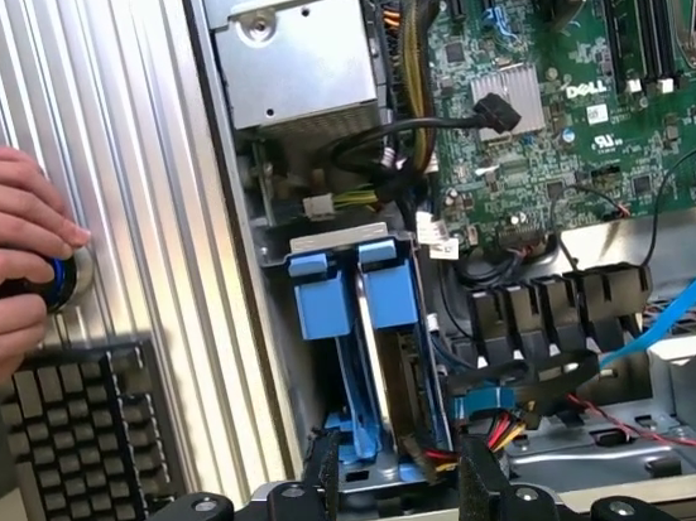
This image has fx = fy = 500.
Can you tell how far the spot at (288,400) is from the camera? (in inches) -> That's 8.8 in.
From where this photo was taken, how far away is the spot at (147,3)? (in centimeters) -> 38.3 cm from the camera.
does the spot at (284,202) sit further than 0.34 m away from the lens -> No
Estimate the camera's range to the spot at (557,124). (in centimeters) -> It's 33.9 cm away.
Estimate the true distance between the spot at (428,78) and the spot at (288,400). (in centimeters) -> About 18.3 cm, straight-line.
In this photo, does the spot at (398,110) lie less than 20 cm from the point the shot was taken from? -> No
